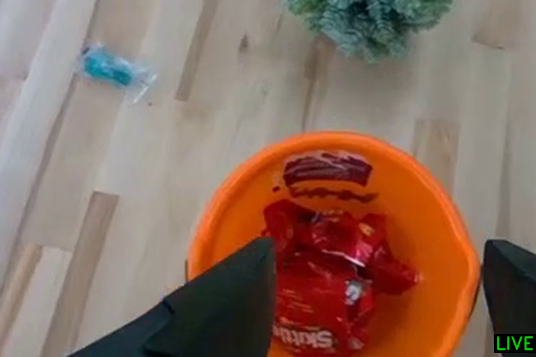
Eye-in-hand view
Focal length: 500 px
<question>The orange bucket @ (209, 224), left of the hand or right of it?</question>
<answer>left</answer>
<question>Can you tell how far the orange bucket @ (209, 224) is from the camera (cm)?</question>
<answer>approx. 29.3 cm</answer>
